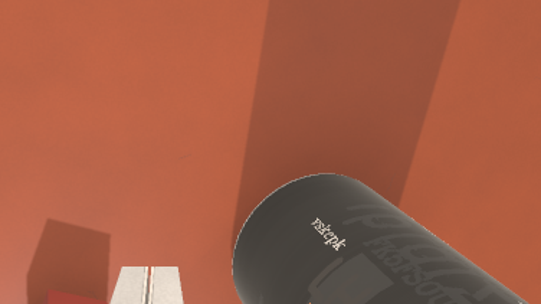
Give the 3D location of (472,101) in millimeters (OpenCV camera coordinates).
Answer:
(78, -20, 248)

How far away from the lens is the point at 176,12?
0.20 m

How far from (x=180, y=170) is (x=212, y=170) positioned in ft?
0.04

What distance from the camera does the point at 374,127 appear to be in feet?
0.78

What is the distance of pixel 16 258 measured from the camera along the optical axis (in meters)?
0.20

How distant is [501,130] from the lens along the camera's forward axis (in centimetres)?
25.7

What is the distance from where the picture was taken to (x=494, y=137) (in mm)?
257

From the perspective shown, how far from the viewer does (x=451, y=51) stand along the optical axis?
23.8 centimetres

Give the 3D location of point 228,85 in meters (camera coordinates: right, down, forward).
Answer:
(-0.015, -0.023, 0.211)

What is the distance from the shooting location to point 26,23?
7.13 inches

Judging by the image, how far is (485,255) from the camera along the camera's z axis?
0.28 m
